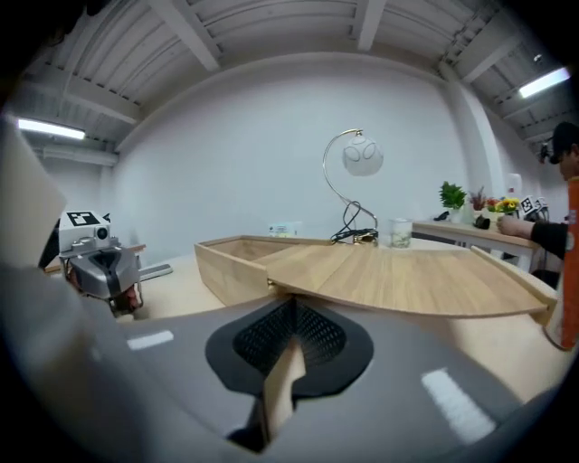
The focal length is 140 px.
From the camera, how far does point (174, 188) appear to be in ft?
3.337

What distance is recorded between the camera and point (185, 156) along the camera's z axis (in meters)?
1.003

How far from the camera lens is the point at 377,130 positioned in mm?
961

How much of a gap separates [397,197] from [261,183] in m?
1.153

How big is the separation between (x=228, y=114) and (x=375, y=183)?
4.819 ft

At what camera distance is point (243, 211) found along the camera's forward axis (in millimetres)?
1032

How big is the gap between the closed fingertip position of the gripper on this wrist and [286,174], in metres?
1.031

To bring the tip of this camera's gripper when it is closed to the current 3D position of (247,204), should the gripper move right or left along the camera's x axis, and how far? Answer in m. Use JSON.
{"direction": "left", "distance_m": 0.334}

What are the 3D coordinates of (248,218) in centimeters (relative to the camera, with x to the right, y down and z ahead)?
(-33.3, -8.5, 103.6)

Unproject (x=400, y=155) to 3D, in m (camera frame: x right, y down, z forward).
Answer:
(0.995, -0.669, 0.957)

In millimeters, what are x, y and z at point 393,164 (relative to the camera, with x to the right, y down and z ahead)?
(899, -575, 971)

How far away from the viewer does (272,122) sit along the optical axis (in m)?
0.991

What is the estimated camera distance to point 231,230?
1040mm

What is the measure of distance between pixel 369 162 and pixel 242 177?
93.8 centimetres

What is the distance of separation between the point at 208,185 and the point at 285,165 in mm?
663

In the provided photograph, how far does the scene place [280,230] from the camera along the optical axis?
513 millimetres

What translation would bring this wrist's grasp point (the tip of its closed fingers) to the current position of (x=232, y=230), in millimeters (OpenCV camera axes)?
(-464, -46, 934)

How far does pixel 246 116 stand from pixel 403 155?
1.481 metres

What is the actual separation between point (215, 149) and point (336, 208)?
113.8 centimetres

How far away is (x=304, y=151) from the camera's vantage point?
1003mm

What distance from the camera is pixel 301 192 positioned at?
102.6 cm
